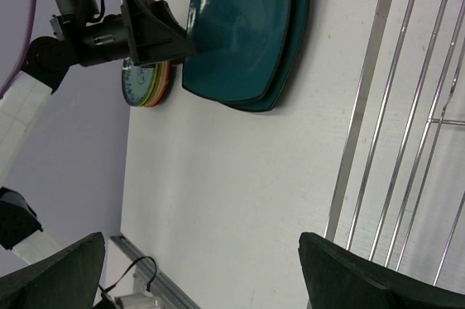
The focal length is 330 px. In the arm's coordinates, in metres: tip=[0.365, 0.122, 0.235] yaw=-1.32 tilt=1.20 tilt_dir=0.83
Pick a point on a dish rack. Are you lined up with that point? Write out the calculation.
Dish rack: at (397, 202)
Spot straight below the gripper: (425, 221)
Gap right in the picture: about -0.023 m
Gap up in the picture: about 0.018 m
Picture right, in the arm's axes = (cos(yaw), sin(yaw)) = (cos(-1.32), sin(-1.32)) = (0.248, -0.969)
Picture up, in the arm's axes = (-sin(yaw), cos(yaw)) = (0.969, 0.248)
Move = gap right * picture right + gap up * picture up = -0.023 * (0.248, -0.969) + 0.018 * (0.969, 0.248) = (0.012, 0.027) m
New position = tip + move = (0.365, 0.122) + (0.012, 0.027) = (0.377, 0.149) m
Distance to move = sqrt(0.012^2 + 0.027^2) = 0.030 m
Lined up (within 0.02 m)? 0.030 >= 0.02, so no
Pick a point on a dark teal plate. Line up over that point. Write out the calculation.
Dark teal plate: at (237, 26)
Spot straight below the gripper: (425, 221)
Gap right in the picture: about -0.213 m
Gap up in the picture: about 0.271 m
Picture right, in the arm's axes = (cos(yaw), sin(yaw)) = (cos(-1.32), sin(-1.32)) = (0.248, -0.969)
Picture up, in the arm's axes = (-sin(yaw), cos(yaw)) = (0.969, 0.248)
Move = gap right * picture right + gap up * picture up = -0.213 * (0.248, -0.969) + 0.271 * (0.969, 0.248) = (0.210, 0.274) m
New position = tip + move = (0.365, 0.122) + (0.210, 0.274) = (0.575, 0.396) m
Distance to move = sqrt(0.210^2 + 0.274^2) = 0.345 m
Lined up already (within 0.02 m)? 0.345 >= 0.02, so no
